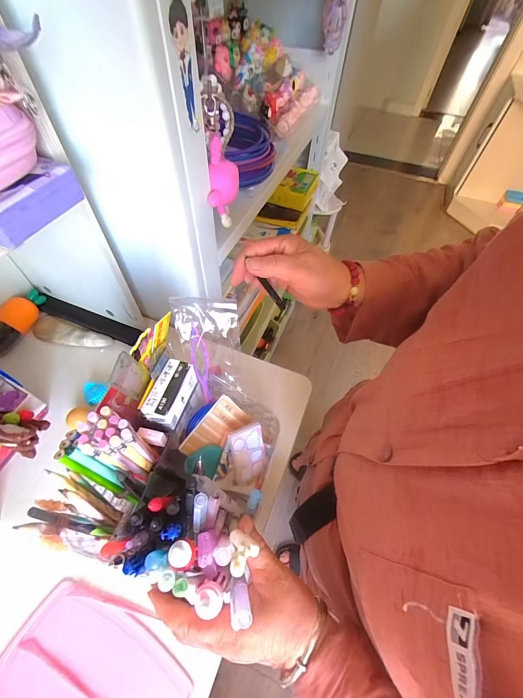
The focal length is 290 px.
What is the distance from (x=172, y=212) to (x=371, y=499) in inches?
13.66

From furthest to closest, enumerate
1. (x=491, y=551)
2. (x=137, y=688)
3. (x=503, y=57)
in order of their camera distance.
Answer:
(x=503, y=57) > (x=137, y=688) > (x=491, y=551)

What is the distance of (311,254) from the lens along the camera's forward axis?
0.892ft

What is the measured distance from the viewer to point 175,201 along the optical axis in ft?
1.051

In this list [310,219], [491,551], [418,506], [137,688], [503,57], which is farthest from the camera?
[503,57]

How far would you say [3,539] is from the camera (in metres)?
0.327

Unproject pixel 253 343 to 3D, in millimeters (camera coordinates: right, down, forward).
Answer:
(-31, -18, 1080)

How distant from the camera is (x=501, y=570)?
0.448ft

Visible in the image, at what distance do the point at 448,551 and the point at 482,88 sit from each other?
2877mm

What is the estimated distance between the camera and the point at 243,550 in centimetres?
21.7

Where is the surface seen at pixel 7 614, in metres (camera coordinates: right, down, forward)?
(-0.261, 0.273, 0.295)

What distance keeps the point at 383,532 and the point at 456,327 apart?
0.153m

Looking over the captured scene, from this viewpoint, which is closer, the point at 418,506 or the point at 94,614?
the point at 418,506

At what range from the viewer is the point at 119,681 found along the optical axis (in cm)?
26.9

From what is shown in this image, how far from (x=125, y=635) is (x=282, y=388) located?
12.70 inches

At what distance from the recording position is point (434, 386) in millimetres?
207

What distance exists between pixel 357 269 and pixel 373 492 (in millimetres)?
199

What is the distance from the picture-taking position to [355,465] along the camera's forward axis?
10.26 inches

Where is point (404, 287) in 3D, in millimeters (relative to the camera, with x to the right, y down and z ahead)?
(145, -63, 302)

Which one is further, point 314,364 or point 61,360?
point 314,364

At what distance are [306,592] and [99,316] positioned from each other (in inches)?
18.52

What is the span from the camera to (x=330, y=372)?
1.324 metres
